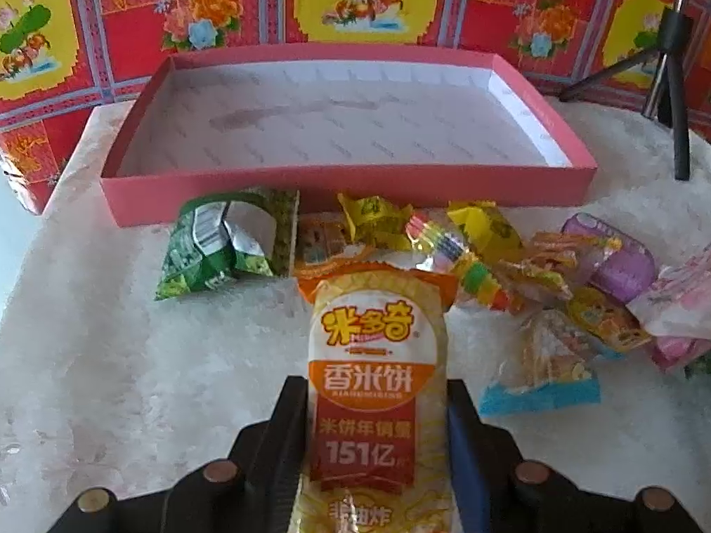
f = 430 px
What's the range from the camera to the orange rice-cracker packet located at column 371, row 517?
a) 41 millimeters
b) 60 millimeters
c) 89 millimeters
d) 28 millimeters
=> c
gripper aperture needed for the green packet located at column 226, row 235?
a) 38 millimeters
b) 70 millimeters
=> a
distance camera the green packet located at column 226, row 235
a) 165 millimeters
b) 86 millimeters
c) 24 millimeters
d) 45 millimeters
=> a
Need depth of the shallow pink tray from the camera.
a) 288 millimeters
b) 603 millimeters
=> a
